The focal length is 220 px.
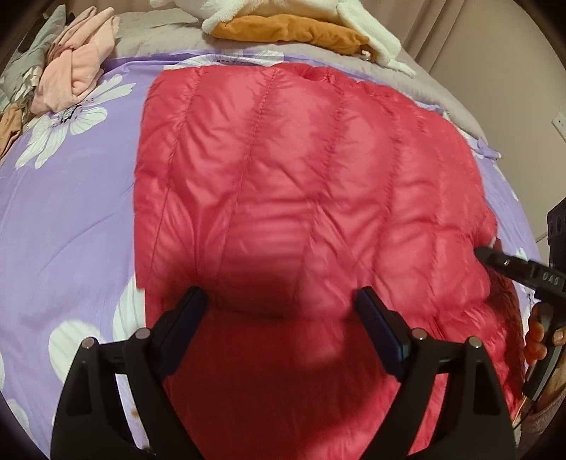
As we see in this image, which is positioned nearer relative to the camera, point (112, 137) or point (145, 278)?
point (145, 278)

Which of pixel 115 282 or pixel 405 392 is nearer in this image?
pixel 405 392

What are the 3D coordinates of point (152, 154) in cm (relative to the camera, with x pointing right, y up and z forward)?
(-7.6, 4.4, 10.4)

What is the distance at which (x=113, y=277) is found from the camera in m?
0.115

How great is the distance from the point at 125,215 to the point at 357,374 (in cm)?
19.5

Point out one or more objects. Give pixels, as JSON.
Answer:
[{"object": "purple floral bedspread", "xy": [71, 219]}]

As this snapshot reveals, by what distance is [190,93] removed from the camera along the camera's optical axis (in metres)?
0.100

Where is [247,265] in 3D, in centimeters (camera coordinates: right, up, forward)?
(-1.8, -1.7, 10.5)

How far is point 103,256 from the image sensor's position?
11.9 centimetres

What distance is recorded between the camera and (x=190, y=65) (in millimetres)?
270

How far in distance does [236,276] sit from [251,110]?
87 mm

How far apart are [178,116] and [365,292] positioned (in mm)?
141

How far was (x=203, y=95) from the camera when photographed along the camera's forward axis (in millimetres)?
100

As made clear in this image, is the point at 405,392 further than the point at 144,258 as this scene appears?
No

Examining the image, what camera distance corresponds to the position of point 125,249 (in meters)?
0.127

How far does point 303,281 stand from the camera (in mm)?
108

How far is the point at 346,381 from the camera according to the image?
0.092m

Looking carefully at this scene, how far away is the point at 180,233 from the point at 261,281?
5.0cm
